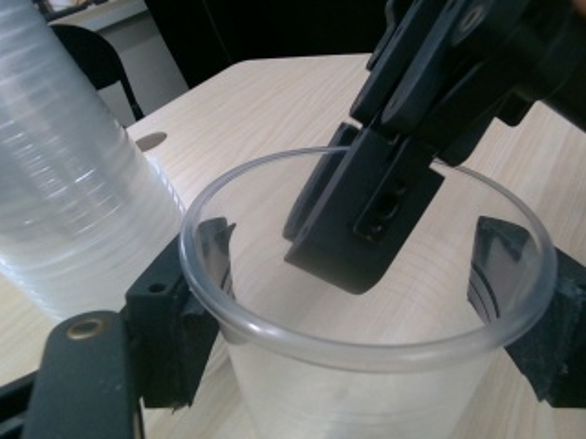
Query: Tell me which of the point at column 140, row 246 and the point at column 37, row 315 sits nearer to the lens.
Result: the point at column 140, row 246
Query: Of the point at column 517, row 383 and the point at column 499, row 75, which has the smaller depth?
Result: the point at column 499, row 75
Query: Please report the distance between the lens and the point at column 39, row 331. Give it in cm.
Result: around 25.7cm
Query: From where this photo was taken, how far away is the point at column 304, row 417? Give it in cm.
Result: around 7.2cm
Query: Let me know the depth of the point at column 52, row 48. Give it in cm.
Result: around 13.2cm
Query: How distant is the point at column 517, row 383 from the point at column 304, row 417? Give it in cm.
Result: around 12.1cm
